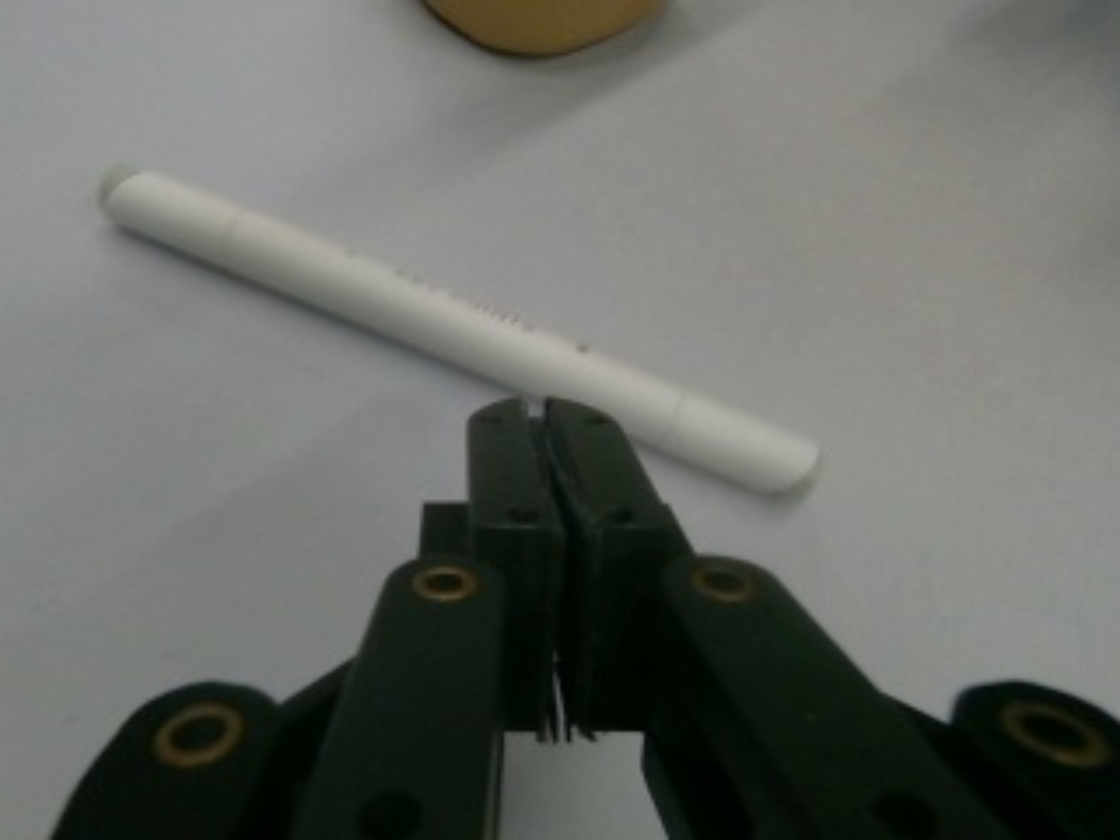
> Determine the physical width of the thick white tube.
12 millimeters.
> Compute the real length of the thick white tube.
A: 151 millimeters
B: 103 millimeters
A
